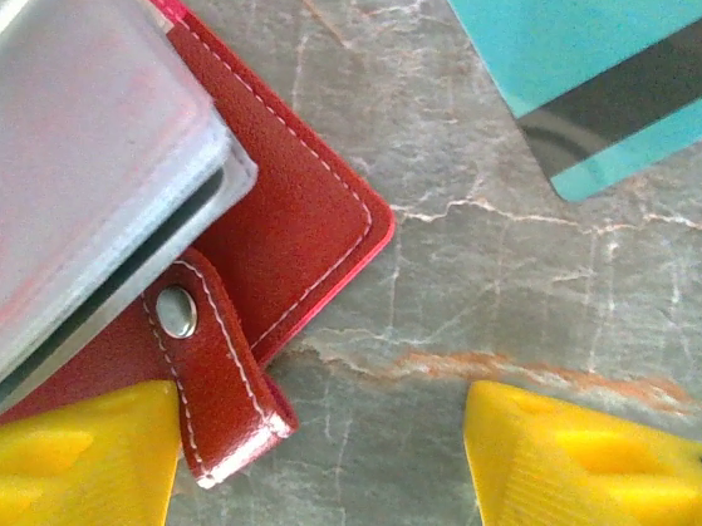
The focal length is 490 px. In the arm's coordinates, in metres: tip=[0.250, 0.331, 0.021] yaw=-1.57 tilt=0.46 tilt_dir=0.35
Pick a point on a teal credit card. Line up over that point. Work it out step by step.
Teal credit card: at (590, 20)
Going straight down, the gripper lands at: (327, 396)
Offset right in the picture ~ 0.049 m
Offset up in the picture ~ 0.071 m
Picture right, in the arm's axes = (cos(yaw), sin(yaw)) = (cos(-1.57), sin(-1.57)) = (0.001, -1.000)
Picture up, in the arm's axes = (-sin(yaw), cos(yaw)) = (1.000, 0.001)
Move = offset right * picture right + offset up * picture up = 0.049 * (0.001, -1.000) + 0.071 * (1.000, 0.001) = (0.071, -0.049) m
New position = tip + move = (0.250, 0.331) + (0.071, -0.049) = (0.321, 0.282) m
Length of the move = sqrt(0.071**2 + (-0.049)**2) = 0.086 m
Lined up to begin with (within 0.02 m)? 0.086 >= 0.02, so no
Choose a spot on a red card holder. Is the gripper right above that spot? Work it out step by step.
Red card holder: at (273, 261)
Going straight down, the gripper lands at: (327, 396)
Offset right in the picture ~ -0.009 m
Offset up in the picture ~ 0.028 m
Picture right, in the arm's axes = (cos(yaw), sin(yaw)) = (cos(-1.57), sin(-1.57)) = (0.001, -1.000)
Picture up, in the arm's axes = (-sin(yaw), cos(yaw)) = (1.000, 0.001)
Move = offset right * picture right + offset up * picture up = -0.009 * (0.001, -1.000) + 0.028 * (1.000, 0.001) = (0.028, 0.009) m
New position = tip + move = (0.250, 0.331) + (0.028, 0.009) = (0.278, 0.340) m
Length of the move = sqrt(0.028**2 + 0.009**2) = 0.029 m
Lined up (within 0.02 m)? 0.029 >= 0.02, so no
